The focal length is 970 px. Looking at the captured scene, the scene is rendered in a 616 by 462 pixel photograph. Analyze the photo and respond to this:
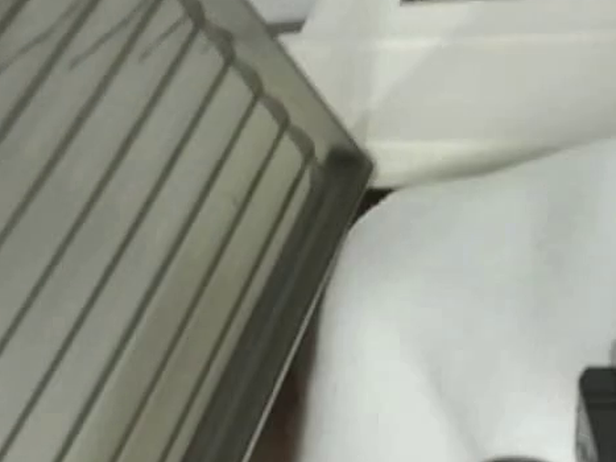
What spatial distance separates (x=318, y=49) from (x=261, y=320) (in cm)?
10.8

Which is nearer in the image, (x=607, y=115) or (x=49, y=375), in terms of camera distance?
(x=49, y=375)

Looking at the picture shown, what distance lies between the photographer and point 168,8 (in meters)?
0.25

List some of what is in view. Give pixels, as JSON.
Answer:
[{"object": "white towel", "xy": [513, 284]}]

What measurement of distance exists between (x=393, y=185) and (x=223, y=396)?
79mm

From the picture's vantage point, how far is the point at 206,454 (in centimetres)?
23.5

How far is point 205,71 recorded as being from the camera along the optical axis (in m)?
0.25

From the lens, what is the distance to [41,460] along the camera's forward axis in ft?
0.69

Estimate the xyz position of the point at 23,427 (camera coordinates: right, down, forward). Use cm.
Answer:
(-5.7, 4.0, 21.0)

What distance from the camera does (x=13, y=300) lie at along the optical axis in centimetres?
21.3

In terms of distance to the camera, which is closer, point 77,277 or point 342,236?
point 77,277

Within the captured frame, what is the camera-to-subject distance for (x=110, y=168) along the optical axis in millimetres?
232

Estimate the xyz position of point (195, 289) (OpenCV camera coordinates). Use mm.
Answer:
(-26, 14, 242)

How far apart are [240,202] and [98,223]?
40 millimetres

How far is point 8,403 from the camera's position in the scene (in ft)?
0.68

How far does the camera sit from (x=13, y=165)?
217mm

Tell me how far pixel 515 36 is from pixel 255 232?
0.10m

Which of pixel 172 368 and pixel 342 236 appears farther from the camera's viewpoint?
pixel 342 236
